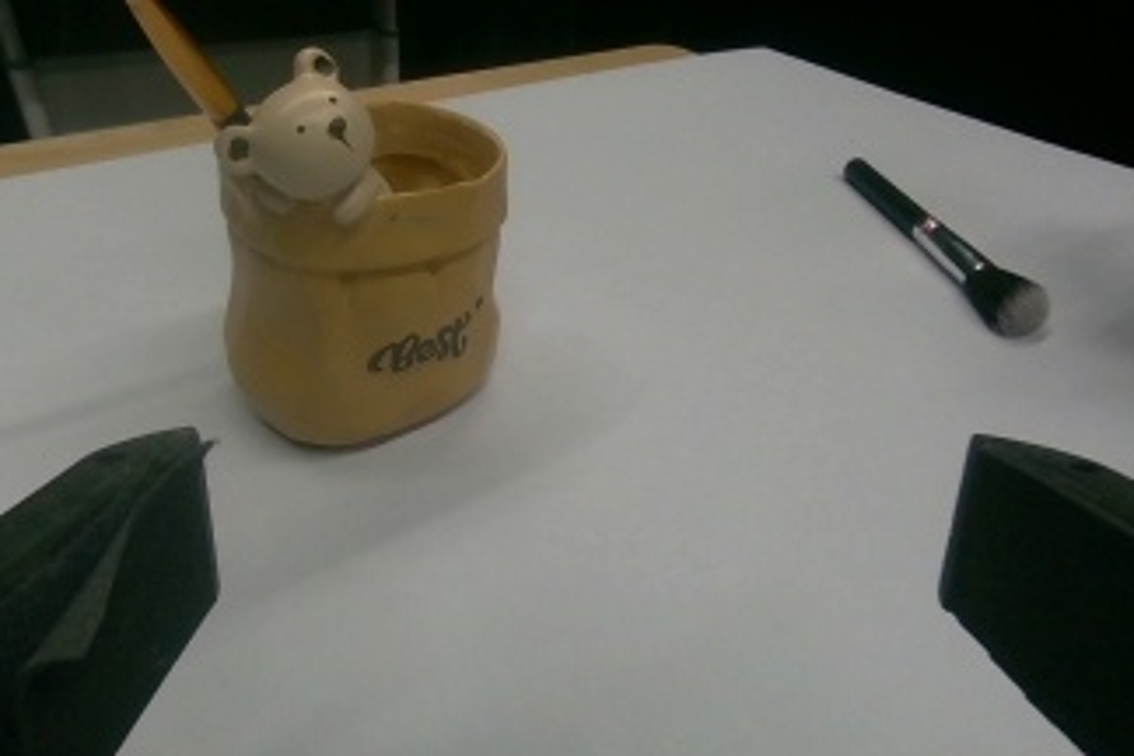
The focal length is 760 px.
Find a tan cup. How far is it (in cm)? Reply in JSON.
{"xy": [362, 313], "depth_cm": 19.5}
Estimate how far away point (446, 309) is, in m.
0.209
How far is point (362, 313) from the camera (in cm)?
19.5
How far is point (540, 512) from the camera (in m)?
0.213
